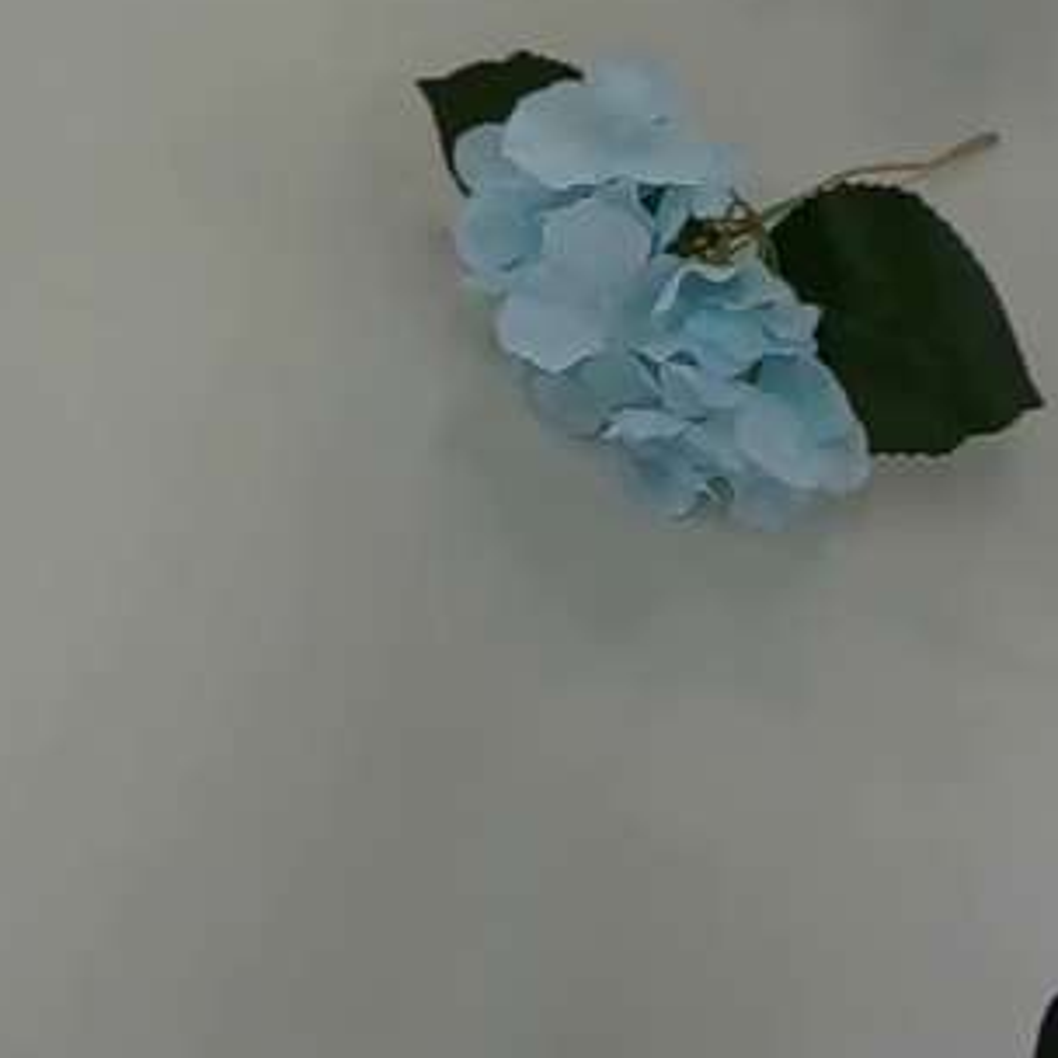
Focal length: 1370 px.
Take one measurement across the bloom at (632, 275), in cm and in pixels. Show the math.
Actual size ≈ 16.6 cm
Endpoints: (540, 90), (756, 523)
Apparent size = √((756 − 540)² + (523 − 90)²) = 484 px
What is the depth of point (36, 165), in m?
0.485
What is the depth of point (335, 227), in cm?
50.3
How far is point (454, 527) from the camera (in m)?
0.447
